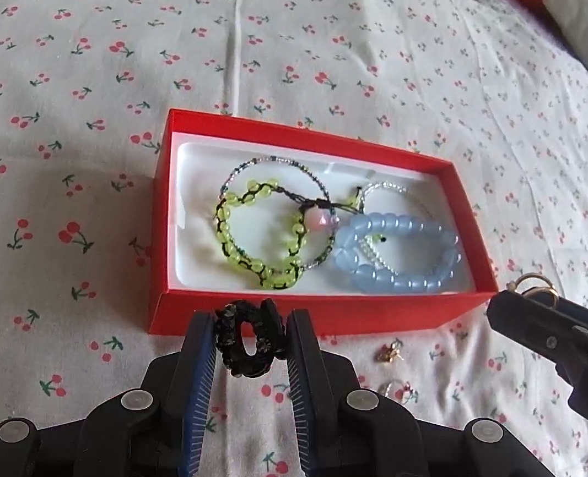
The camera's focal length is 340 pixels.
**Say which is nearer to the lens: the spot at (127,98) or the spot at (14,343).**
spot at (14,343)

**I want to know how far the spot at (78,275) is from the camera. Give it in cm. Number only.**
17.6

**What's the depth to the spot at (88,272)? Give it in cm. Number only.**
17.9

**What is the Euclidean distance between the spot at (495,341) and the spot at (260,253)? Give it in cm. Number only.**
18.8

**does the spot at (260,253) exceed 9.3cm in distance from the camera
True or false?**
True.

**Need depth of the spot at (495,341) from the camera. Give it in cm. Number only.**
25.6

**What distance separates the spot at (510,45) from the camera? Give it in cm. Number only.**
47.8

